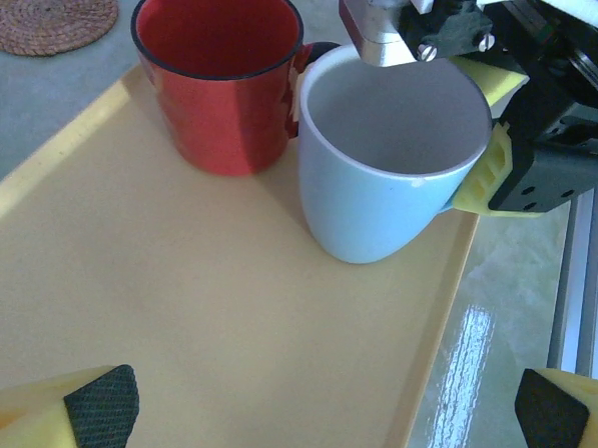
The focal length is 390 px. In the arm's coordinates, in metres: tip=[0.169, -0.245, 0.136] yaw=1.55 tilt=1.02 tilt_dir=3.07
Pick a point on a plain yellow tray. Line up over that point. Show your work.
Plain yellow tray: at (281, 359)
Where the gripper would land: (303, 412)
Gap right in the picture: about -0.013 m
Gap up in the picture: about 0.026 m
Picture right, in the arm's axes = (cos(yaw), sin(yaw)) = (cos(1.55), sin(1.55)) = (0.021, 1.000)
Picture up, in the arm's axes = (-sin(yaw), cos(yaw)) = (-1.000, 0.021)
Move = gap right * picture right + gap up * picture up = -0.013 * (0.021, 1.000) + 0.026 * (-1.000, 0.021) = (-0.026, -0.012) m
Goal = tip + move = (0.169, -0.245) + (-0.026, -0.012) = (0.143, -0.257) m
Length of the move = sqrt((-0.026)^2 + (-0.012)^2) = 0.029 m
Already lined up (within 0.02 m)? 0.029 >= 0.02, so no
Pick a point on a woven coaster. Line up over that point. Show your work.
Woven coaster: at (36, 27)
Where the gripper would land: (303, 412)
Gap right in the picture: about -0.222 m
Gap up in the picture: about 0.271 m
Picture right, in the arm's axes = (cos(yaw), sin(yaw)) = (cos(1.55), sin(1.55)) = (0.021, 1.000)
Picture up, in the arm's axes = (-sin(yaw), cos(yaw)) = (-1.000, 0.021)
Move = gap right * picture right + gap up * picture up = -0.222 * (0.021, 1.000) + 0.271 * (-1.000, 0.021) = (-0.276, -0.216) m
Goal = tip + move = (0.169, -0.245) + (-0.276, -0.216) = (-0.107, -0.461) m
Length of the move = sqrt((-0.276)^2 + (-0.216)^2) = 0.350 m
Already lined up (within 0.02 m)? 0.350 >= 0.02, so no
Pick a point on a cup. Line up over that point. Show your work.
Cup: at (395, 135)
Where the gripper would land: (303, 412)
Gap right in the picture: about 0.042 m
Gap up in the picture: about 0.133 m
Picture right, in the arm's axes = (cos(yaw), sin(yaw)) = (cos(1.55), sin(1.55)) = (0.021, 1.000)
Picture up, in the arm's axes = (-sin(yaw), cos(yaw)) = (-1.000, 0.021)
Move = gap right * picture right + gap up * picture up = 0.042 * (0.021, 1.000) + 0.133 * (-1.000, 0.021) = (-0.132, 0.045) m
Goal = tip + move = (0.169, -0.245) + (-0.132, 0.045) = (0.037, -0.200) m
Length of the move = sqrt((-0.132)^2 + 0.045^2) = 0.139 m
Already lined up (within 0.02 m)? 0.139 >= 0.02, so no
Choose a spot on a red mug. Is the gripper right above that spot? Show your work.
Red mug: at (223, 60)
Where the gripper would land: (303, 412)
Gap right in the picture: about -0.065 m
Gap up in the picture: about 0.217 m
Picture right, in the arm's axes = (cos(yaw), sin(yaw)) = (cos(1.55), sin(1.55)) = (0.021, 1.000)
Picture up, in the arm's axes = (-sin(yaw), cos(yaw)) = (-1.000, 0.021)
Move = gap right * picture right + gap up * picture up = -0.065 * (0.021, 1.000) + 0.217 * (-1.000, 0.021) = (-0.218, -0.060) m
Goal = tip + move = (0.169, -0.245) + (-0.218, -0.060) = (-0.049, -0.305) m
Length of the move = sqrt((-0.218)^2 + (-0.060)^2) = 0.226 m
Lined up (within 0.02 m)? 0.226 >= 0.02, so no
